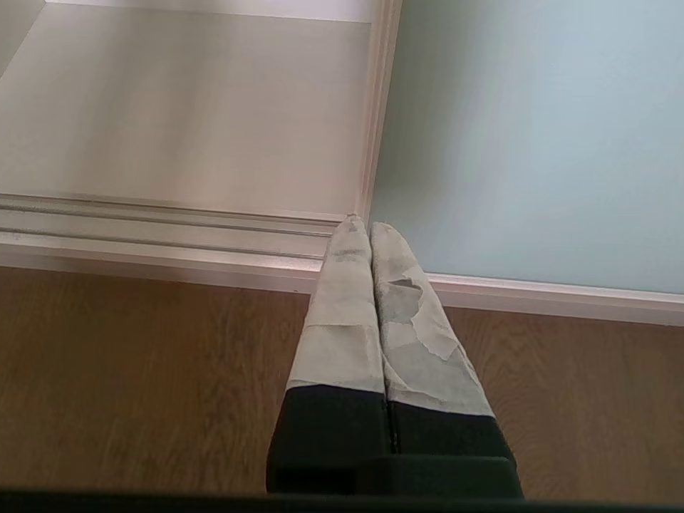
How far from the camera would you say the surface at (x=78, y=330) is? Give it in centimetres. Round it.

69

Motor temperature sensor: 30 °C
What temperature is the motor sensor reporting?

30 °C

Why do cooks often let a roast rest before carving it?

Resting helps the meat hold on to its juices when it is cut.

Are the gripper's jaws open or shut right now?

The gripper is closed.

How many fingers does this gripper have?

Two fingers

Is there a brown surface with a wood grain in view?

Yes, there is a brown wood-grain surface in view.

